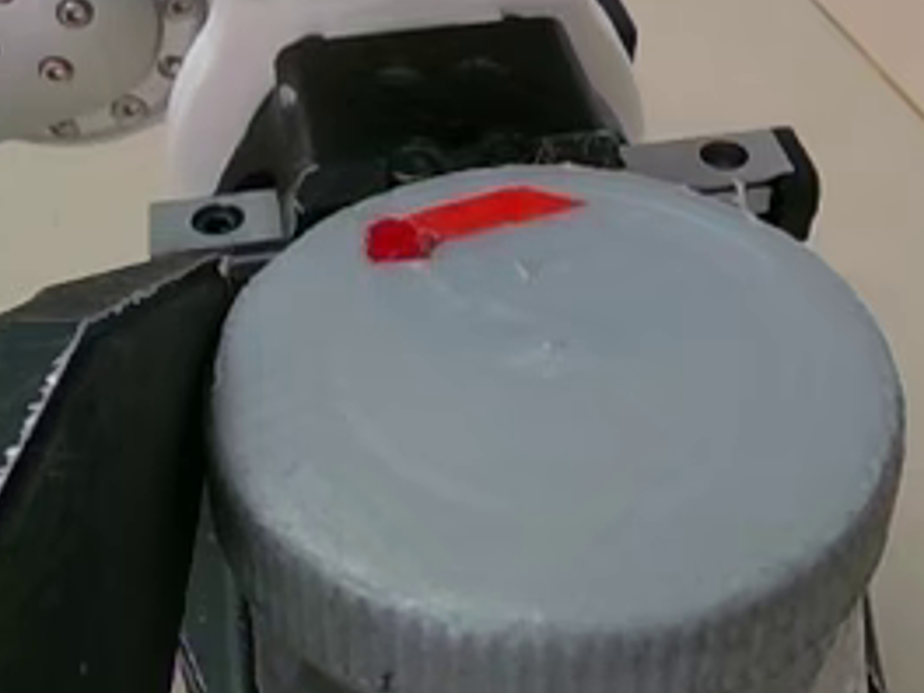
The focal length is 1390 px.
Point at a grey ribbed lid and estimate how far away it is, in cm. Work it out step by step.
Pixel: (554, 379)
Edge pixels: (215, 451), (897, 451)
Span in pixels = 897 - 215 = 682 px
Physical span ≈ 4.3 cm
Depth = focal length * physical span / span in pixels = 1390 * 4.3 / 682 = 8.8 cm
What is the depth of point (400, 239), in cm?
10.6
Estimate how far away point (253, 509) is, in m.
0.08
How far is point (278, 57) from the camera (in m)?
0.17
